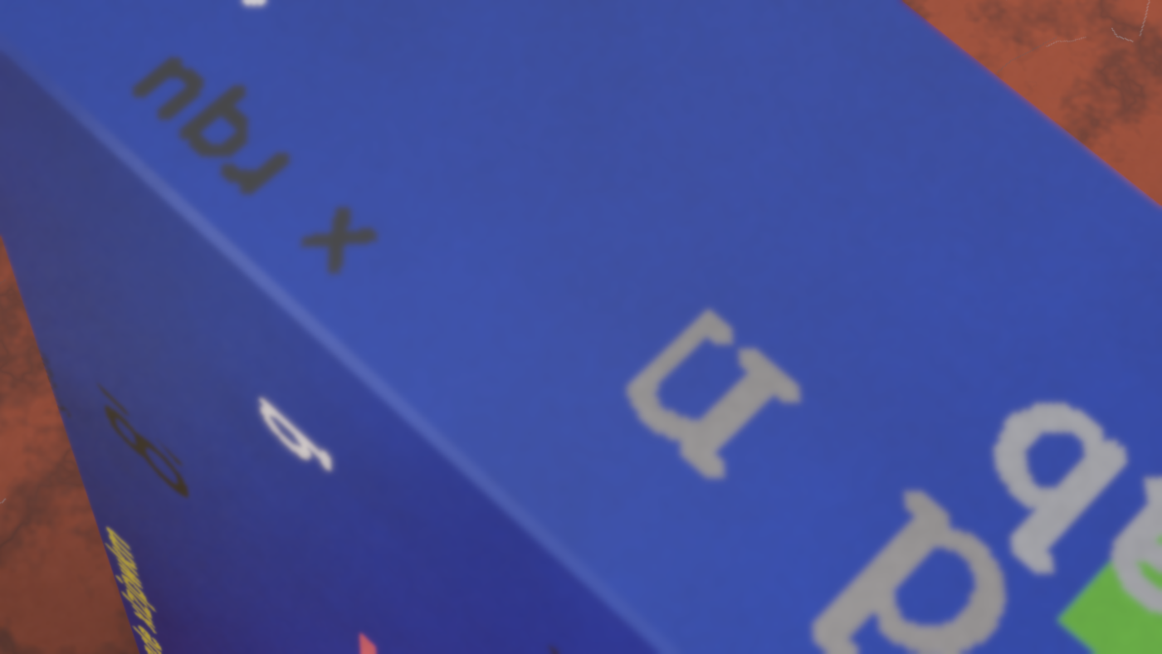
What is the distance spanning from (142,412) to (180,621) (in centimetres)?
7.3

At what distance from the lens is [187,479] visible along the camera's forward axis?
245 mm

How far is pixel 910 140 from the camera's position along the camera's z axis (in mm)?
189

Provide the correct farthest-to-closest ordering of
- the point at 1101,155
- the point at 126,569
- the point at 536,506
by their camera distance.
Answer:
the point at 1101,155, the point at 126,569, the point at 536,506

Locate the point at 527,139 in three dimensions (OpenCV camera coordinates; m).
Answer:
(-0.004, -0.015, 0.187)

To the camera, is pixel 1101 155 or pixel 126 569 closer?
pixel 126 569

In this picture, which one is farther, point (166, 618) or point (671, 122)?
point (166, 618)

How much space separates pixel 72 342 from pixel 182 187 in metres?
0.063

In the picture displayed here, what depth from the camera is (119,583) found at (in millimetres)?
321

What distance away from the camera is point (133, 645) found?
1.487 ft

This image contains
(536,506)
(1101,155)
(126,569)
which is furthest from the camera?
(1101,155)

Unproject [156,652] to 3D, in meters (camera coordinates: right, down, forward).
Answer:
(-0.061, 0.047, 0.338)

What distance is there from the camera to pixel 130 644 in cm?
45.3

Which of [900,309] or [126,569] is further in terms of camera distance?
[126,569]

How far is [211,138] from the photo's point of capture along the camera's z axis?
0.606ft

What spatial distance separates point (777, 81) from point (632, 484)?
3.7 cm

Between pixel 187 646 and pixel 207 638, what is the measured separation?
0.051 ft

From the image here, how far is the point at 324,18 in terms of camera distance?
0.190 metres

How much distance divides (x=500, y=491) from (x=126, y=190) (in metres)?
0.041

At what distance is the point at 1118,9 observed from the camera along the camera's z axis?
0.532m

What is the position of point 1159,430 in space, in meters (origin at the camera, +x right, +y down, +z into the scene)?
(0.044, 0.008, 0.179)

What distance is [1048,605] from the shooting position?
17.2cm

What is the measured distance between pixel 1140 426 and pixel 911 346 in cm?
1.8
